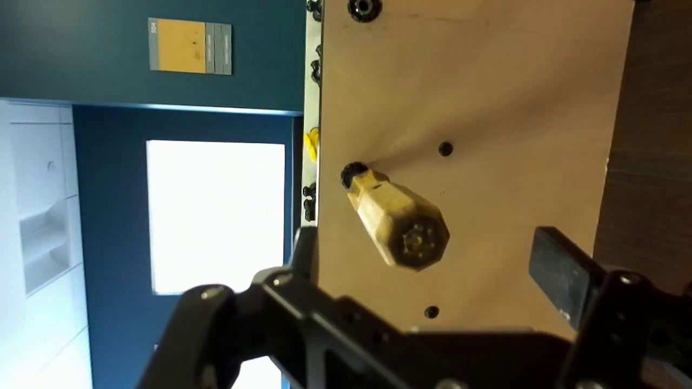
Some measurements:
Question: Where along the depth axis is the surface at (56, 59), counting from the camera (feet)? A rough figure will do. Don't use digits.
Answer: Six feet.

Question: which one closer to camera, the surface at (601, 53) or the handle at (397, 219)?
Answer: The handle at (397, 219).

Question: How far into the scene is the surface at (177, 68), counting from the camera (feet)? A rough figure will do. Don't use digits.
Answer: Six feet.

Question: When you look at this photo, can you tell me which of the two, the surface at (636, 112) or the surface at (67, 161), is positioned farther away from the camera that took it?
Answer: The surface at (67, 161).

